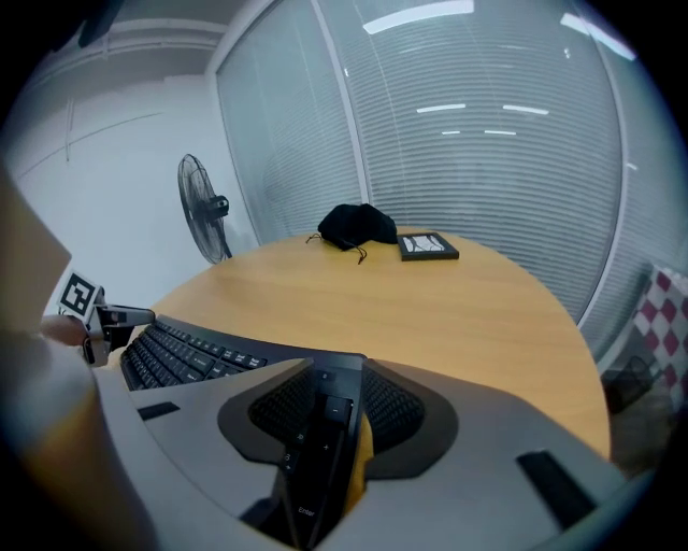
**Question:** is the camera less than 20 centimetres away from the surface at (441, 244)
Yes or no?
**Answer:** No

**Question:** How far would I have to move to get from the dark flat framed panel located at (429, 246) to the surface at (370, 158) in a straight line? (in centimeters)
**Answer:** 50.1 centimetres

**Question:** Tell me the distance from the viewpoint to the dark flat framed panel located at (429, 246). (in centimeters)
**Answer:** 30.6 centimetres

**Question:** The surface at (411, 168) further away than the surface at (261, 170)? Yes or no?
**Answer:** No

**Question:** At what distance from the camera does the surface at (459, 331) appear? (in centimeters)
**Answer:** 13.9 centimetres

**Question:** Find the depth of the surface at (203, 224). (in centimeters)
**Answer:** 87.3 centimetres

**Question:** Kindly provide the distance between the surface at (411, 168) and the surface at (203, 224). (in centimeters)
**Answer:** 125.9 centimetres

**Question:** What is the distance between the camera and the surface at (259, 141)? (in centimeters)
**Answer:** 77.3 centimetres

